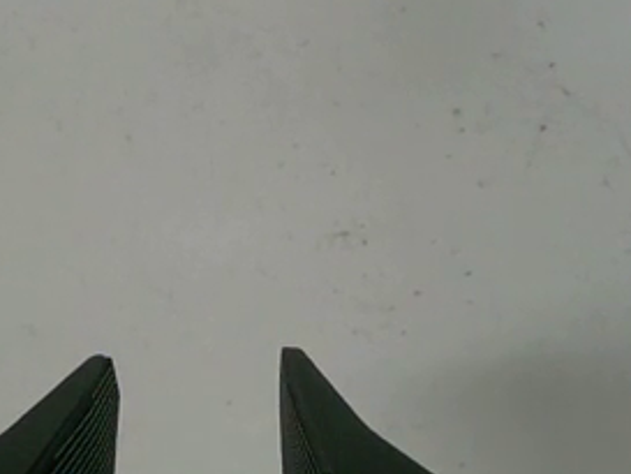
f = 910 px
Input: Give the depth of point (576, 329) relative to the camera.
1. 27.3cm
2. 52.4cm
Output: 1
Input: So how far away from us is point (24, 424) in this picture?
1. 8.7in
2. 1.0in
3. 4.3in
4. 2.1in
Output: 3
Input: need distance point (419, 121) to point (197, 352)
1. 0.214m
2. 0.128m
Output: 2
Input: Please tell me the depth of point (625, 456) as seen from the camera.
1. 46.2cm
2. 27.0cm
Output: 2
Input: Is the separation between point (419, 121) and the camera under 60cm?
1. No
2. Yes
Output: 2
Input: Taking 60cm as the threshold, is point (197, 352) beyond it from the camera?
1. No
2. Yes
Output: 1
